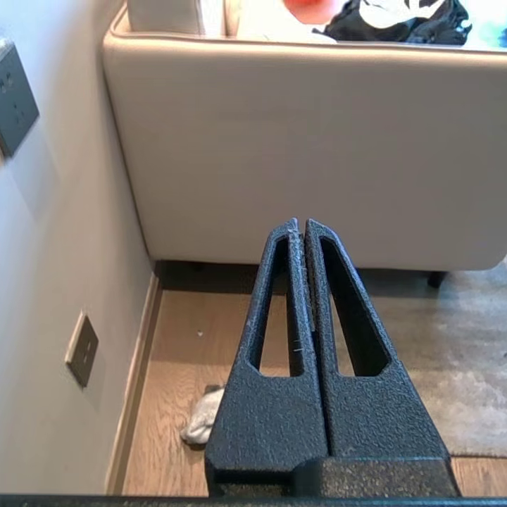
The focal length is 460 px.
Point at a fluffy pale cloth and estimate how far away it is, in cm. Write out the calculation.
Pixel: (194, 434)
Edge pixels: (191, 443), (209, 390)
Span in pixels = √((209 − 191)² + (443 − 390)²) = 56 px
Real span ≈ 11.1 cm
Distance from the camera = focal length × real span / span in pixels = 460 × 11.1 / 56 = 91.2 cm
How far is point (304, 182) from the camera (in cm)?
89.8
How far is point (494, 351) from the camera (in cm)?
111.8
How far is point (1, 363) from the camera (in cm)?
47.4
